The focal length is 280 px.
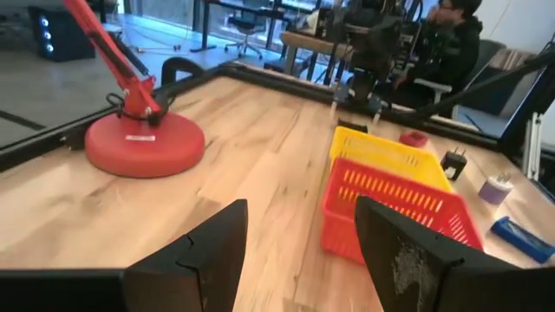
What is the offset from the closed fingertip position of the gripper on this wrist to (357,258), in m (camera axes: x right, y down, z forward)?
(0.067, 0.079, 0.165)

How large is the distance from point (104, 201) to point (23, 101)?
2.512m

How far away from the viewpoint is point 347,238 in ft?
0.862

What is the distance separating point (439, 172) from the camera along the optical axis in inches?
14.78

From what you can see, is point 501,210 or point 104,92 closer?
point 501,210

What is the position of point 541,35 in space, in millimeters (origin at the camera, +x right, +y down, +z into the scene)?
(2827, -1332, 3002)

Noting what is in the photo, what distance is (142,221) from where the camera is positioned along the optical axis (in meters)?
0.274

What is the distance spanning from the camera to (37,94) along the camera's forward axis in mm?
2197

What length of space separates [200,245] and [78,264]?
22.1cm

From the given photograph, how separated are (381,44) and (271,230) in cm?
36.7

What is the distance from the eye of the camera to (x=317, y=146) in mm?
499

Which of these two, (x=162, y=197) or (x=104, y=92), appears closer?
(x=162, y=197)

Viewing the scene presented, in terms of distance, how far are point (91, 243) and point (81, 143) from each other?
16.7 centimetres

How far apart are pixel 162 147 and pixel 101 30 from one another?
157 mm

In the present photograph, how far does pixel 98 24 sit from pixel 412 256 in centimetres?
41.0

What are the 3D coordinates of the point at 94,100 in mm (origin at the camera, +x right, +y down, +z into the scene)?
(-1537, -486, 2309)

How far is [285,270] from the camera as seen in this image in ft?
0.846

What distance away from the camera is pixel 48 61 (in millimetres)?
2827

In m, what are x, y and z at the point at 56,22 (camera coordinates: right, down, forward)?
(-2.186, -1.342, 2.728)

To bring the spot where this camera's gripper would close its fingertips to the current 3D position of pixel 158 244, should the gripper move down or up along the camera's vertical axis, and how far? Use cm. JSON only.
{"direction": "down", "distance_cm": 5.9}

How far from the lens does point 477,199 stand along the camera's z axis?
0.445 metres

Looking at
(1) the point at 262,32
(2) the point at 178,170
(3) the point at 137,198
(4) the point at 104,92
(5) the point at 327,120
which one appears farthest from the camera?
(1) the point at 262,32

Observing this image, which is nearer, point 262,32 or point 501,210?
point 501,210

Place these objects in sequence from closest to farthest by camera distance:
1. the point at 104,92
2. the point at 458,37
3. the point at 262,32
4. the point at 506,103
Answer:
1. the point at 458,37
2. the point at 104,92
3. the point at 506,103
4. the point at 262,32

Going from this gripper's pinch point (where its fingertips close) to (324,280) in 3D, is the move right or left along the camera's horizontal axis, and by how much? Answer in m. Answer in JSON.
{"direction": "right", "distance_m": 0.032}

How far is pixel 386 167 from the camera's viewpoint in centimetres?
44.0

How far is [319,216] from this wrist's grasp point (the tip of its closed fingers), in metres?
0.233
